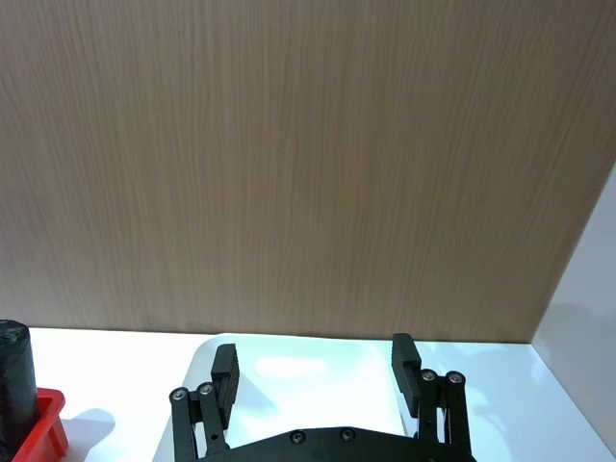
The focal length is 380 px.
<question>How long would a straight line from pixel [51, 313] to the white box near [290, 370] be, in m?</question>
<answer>approx. 0.370 metres</answer>
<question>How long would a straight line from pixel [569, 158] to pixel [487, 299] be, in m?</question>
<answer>approx. 0.212 metres</answer>
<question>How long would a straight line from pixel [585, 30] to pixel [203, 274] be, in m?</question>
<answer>approx. 0.505 metres</answer>
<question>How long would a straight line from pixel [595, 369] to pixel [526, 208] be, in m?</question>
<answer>approx. 0.210 metres</answer>
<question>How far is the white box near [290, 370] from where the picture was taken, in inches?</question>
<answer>approx. 16.3 inches</answer>
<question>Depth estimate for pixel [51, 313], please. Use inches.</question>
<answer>approx. 21.2 inches</answer>
